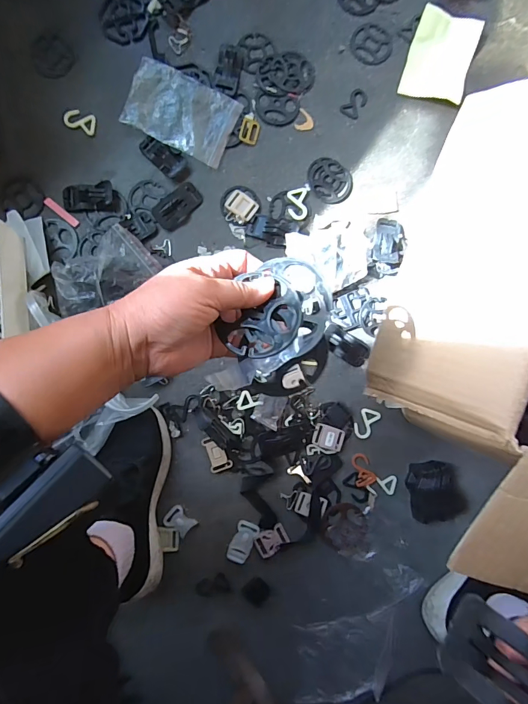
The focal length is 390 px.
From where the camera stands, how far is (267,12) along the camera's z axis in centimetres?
57.0

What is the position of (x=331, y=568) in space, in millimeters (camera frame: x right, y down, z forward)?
(95, 303, 550)

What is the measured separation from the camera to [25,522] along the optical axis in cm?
20.2

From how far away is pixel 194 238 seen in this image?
557mm

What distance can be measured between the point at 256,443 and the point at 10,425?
0.379 m

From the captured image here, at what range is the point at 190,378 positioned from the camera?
0.558 meters

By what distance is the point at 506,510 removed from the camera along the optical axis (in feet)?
1.080

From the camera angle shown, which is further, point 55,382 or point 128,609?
point 128,609

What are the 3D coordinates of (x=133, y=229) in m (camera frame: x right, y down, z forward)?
(-0.183, -0.171, 0.549)

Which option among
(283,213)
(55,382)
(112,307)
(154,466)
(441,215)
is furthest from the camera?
(283,213)

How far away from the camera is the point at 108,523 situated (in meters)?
0.417

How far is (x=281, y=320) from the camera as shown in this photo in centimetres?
28.4

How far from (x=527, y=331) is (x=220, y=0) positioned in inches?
23.96

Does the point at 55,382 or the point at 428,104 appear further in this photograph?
the point at 428,104

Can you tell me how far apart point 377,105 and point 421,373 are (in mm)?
432

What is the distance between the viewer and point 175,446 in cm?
55.1

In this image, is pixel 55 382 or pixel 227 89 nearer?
pixel 55 382

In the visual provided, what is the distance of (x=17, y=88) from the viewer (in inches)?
21.41

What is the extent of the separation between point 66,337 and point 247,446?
14.47 inches

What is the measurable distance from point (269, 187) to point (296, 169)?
0.157 feet

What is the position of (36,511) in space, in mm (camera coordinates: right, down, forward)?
(-119, 83, 205)

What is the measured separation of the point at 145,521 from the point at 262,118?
0.568 meters

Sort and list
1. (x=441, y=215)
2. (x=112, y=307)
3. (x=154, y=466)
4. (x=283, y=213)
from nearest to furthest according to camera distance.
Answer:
(x=112, y=307)
(x=441, y=215)
(x=154, y=466)
(x=283, y=213)
